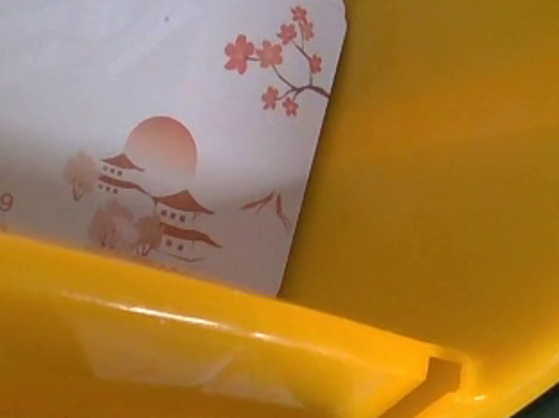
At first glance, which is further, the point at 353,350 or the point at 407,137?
the point at 407,137

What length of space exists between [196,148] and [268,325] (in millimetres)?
43

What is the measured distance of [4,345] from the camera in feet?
0.21

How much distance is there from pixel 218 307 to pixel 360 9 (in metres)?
0.07

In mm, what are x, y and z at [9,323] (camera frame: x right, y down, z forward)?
(-25, 11, 63)

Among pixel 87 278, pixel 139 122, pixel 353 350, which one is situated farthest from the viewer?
pixel 139 122

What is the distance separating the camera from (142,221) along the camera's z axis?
107 mm

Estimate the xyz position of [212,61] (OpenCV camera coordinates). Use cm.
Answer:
(-1.1, -2.3, 11.3)

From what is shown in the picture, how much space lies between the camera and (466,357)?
0.309 ft

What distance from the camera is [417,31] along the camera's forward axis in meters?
0.12

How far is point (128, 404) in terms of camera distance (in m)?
0.08

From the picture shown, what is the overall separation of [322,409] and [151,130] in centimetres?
4.8

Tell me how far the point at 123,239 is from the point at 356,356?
41 mm

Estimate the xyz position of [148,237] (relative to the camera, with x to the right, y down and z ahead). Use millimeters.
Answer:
(-20, 4, 107)

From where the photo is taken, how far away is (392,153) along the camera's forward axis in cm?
11.4

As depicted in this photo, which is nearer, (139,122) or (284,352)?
(284,352)

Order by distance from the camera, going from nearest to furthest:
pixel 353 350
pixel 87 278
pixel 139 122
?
pixel 87 278 → pixel 353 350 → pixel 139 122

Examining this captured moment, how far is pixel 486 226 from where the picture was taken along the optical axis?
0.10 metres

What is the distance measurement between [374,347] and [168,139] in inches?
1.80

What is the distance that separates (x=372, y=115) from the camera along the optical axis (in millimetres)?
119

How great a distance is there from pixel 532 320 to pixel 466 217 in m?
0.02

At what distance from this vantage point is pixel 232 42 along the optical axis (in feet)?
0.38

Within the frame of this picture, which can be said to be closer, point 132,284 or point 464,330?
point 132,284
